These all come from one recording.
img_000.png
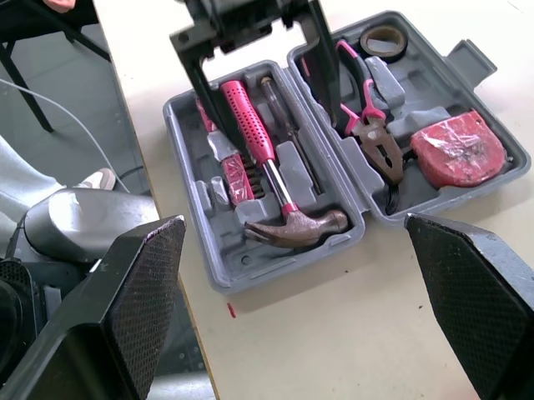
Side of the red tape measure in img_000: right.
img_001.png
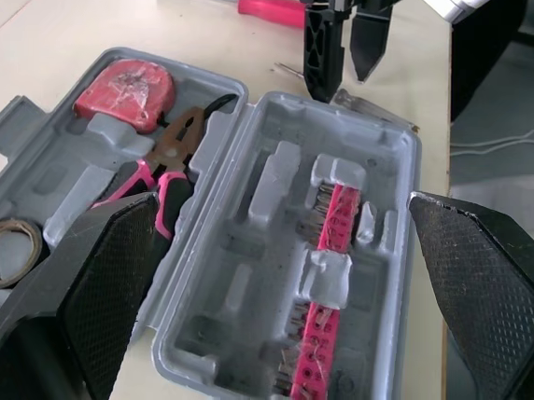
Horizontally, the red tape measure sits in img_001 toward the left.
